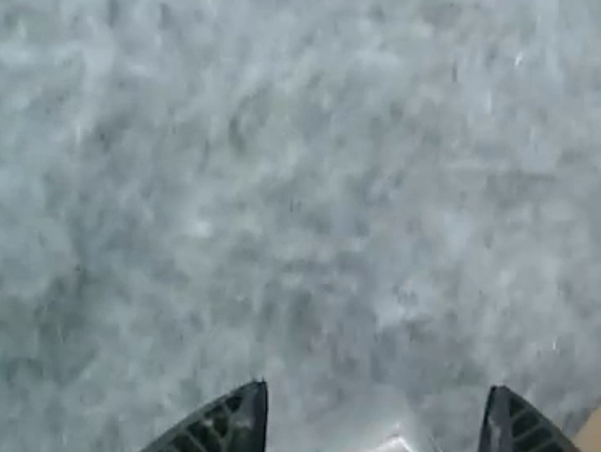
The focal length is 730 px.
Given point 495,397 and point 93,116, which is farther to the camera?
point 93,116

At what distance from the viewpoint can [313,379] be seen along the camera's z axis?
5.68 inches

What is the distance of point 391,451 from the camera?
143 mm

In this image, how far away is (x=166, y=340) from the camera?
14.6 centimetres

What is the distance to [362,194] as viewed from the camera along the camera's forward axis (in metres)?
0.145

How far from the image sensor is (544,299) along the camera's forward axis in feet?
0.466

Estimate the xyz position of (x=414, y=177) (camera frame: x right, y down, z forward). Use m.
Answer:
(0.022, -0.010, 0.145)

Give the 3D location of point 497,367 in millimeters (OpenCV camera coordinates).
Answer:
(39, 28, 142)

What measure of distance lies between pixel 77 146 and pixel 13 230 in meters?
0.021

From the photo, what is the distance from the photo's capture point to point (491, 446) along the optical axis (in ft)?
0.378

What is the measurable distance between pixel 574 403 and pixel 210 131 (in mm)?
90

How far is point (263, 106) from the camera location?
5.84 inches

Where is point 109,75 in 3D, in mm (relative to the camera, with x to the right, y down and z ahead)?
(-37, -29, 151)

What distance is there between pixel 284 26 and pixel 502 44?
0.043 metres

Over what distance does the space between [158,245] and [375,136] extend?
0.048 m

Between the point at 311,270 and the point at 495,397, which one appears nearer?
the point at 495,397

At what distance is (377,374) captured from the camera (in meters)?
0.143

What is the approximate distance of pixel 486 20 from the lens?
0.146 meters

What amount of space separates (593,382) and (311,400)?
5.6cm

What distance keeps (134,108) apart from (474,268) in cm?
7.4
